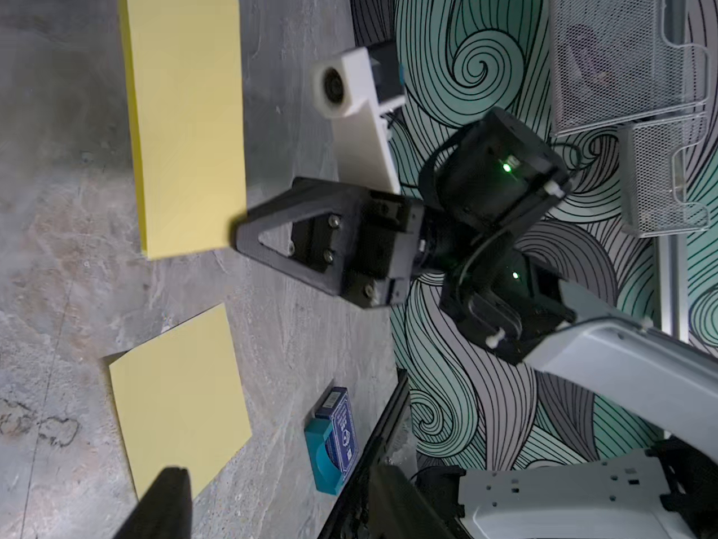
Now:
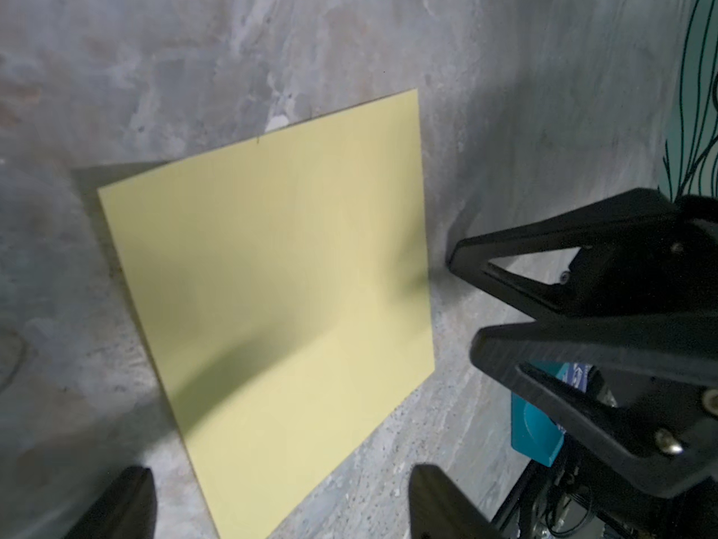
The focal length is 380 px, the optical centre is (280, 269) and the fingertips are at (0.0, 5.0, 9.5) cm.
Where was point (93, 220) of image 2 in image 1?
[103, 375]
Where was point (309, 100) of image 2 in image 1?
[177, 317]
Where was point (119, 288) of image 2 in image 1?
[109, 400]
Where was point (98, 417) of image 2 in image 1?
[99, 456]
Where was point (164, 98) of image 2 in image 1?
[126, 329]
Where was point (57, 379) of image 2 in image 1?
[87, 438]
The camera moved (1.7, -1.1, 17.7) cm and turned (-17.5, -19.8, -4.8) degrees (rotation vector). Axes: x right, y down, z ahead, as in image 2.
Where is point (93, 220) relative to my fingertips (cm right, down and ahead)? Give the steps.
Same point in image 1: (103, 375)
Lens distortion: small
With the camera's turn undone = (103, 375) rotated by (17.5, 19.8, 4.8) degrees = (247, 243)
Disparity in x = 247 - 93 = 154 px
Pixels from centre = 247 - 280 = -33 px
Depth = (focal length × move right - pixels from centre × move ahead) / disparity = (380 × 1.7 - (-33) × 17.7) / 154 = (646 - (-584.1)) / 154 = 1230.1 / 154 = 8.0 cm
Right of the camera = (x - centre x) × depth / focal length = (93 - 280) × 8.0 / 380 = -3.9 cm
Down from the camera = (y - centre y) × depth / focal length = (220 - 269) × 8.0 / 380 = -1.0 cm
From the fingertips = (right, down, depth) - fingertips = (-3.9, -1.0, 8.0) - (0.0, 5.0, 9.5) = (-3.9, -6.0, -1.5) cm
If I closed now, would that point be between the fingertips? no
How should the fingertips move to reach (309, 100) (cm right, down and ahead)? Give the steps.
Same point in image 1: (177, 317)
Lens distortion: small, but non-square pixels can throw off triangulation
Estimated depth ≈ 11.0 cm
Right of the camera ≈ 0.8 cm
Down from the camera ≈ -4.6 cm
From the fingertips = (right, down, depth) - fingertips = (0.8, -4.6, 11.0) - (0.0, 5.0, 9.5) = (0.8, -9.6, 1.5) cm
If I closed now, would that point be between the fingertips? no
